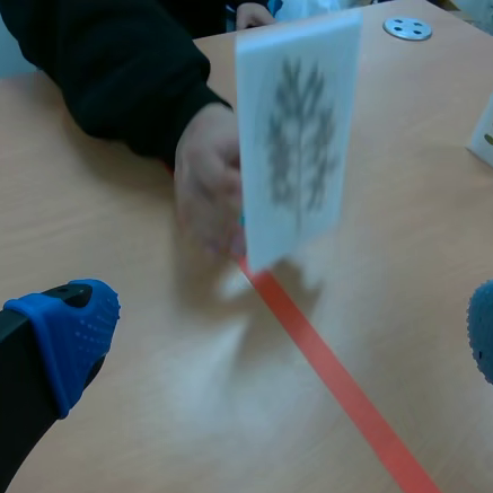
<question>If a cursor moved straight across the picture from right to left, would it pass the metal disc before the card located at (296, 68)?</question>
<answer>yes</answer>
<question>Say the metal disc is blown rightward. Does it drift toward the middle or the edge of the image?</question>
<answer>the edge</answer>
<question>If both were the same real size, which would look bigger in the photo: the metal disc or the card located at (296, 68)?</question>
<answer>the card</answer>
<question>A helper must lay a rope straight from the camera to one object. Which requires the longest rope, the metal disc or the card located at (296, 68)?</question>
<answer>the metal disc</answer>
